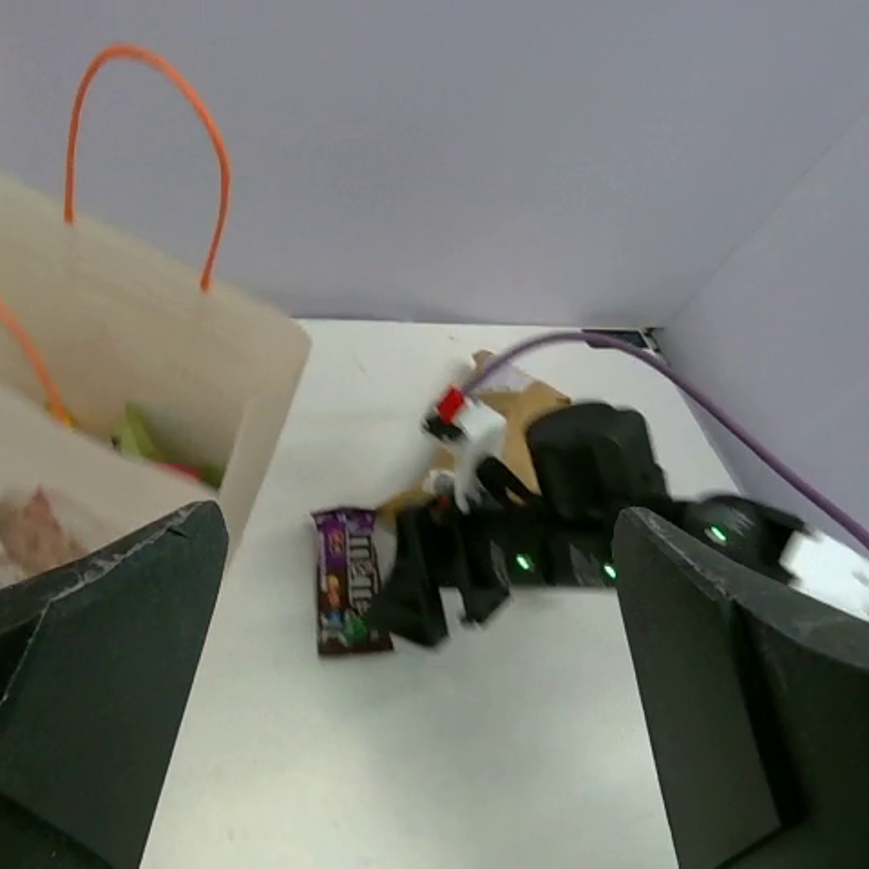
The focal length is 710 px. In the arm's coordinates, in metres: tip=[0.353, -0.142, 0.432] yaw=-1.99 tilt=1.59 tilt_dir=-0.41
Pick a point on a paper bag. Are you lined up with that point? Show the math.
Paper bag: at (98, 324)
Going straight down, the gripper lands at: (172, 862)
Offset right in the picture ≈ -0.123 m
Offset up in the picture ≈ 0.232 m
Picture right, in the arm's axes = (cos(yaw), sin(yaw)) = (cos(-1.99), sin(-1.99)) = (-0.407, -0.913)
Picture up, in the arm's axes = (-sin(yaw), cos(yaw)) = (0.913, -0.407)
Move = offset right * picture right + offset up * picture up = -0.123 * (-0.407, -0.913) + 0.232 * (0.913, -0.407) = (0.262, 0.018) m
Goal = tip + move = (0.353, -0.142) + (0.262, 0.018) = (0.615, -0.124) m
Length of the move = sqrt(0.262^2 + 0.018^2) = 0.263 m
Lined up (within 0.02 m)? 0.263 >= 0.02, so no
